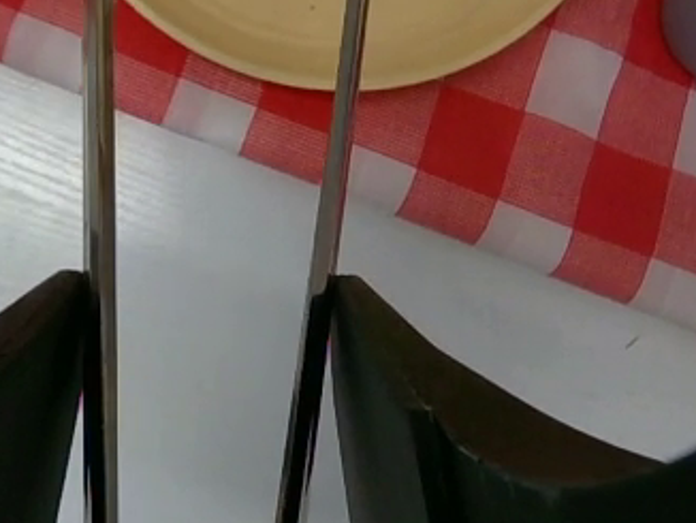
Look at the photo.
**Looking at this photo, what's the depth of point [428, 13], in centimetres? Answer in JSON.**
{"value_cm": 28.2}

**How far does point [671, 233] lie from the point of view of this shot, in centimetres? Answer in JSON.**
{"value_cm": 30.3}

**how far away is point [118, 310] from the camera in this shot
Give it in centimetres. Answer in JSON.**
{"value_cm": 28.4}

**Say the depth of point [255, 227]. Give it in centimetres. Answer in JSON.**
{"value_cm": 29.0}

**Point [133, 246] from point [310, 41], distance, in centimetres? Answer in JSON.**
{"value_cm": 9.2}

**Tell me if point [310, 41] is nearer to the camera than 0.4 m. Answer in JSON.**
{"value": true}

